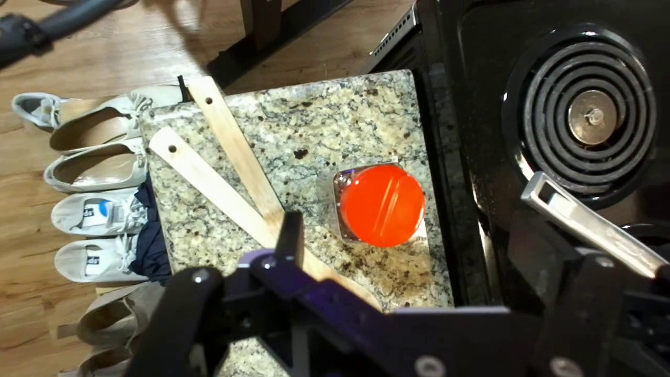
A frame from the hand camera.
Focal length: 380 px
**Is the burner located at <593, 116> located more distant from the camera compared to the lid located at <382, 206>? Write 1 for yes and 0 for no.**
1

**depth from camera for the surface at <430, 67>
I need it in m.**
about 0.38 meters

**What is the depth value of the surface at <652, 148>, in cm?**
about 40 centimeters

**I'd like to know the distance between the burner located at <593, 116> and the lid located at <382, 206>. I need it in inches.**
about 10 inches

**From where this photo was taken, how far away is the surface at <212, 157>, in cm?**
about 38 centimeters

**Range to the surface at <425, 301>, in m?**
about 0.41 meters

